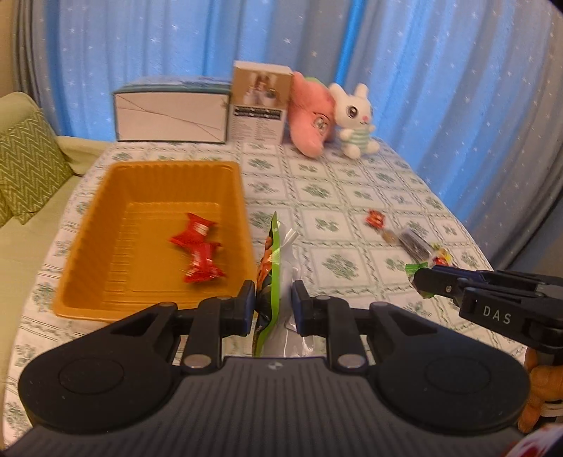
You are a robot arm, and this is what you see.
- Could you check if the spot at (102, 336) is closer to the camera than 14cm? Yes or no?
= Yes
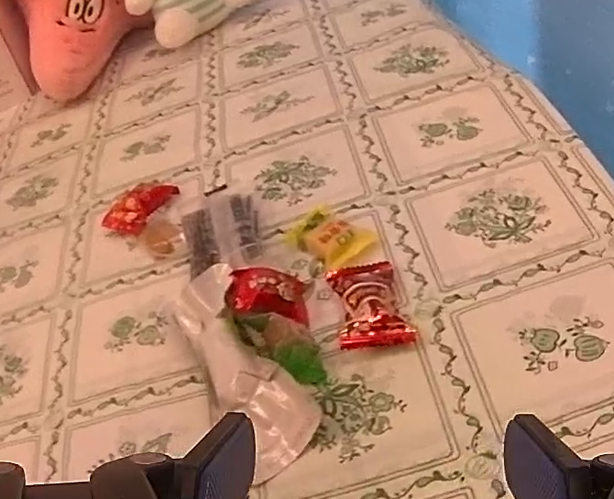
- Could you check if the spot at (592, 146) is closer to the camera than 54cm? Yes or no?
= No
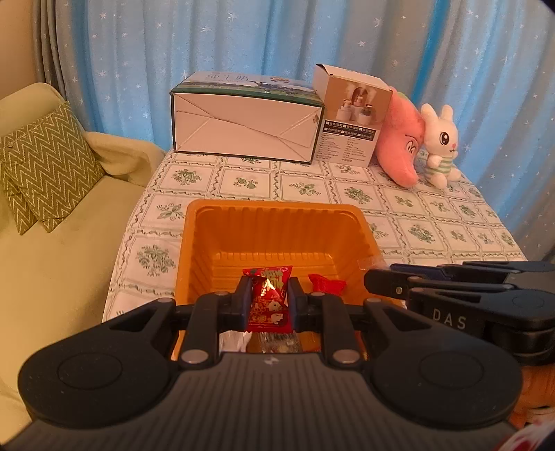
- Could you check if the spot at (452, 295) is closer to the camera than 20cm? Yes or no?
= Yes
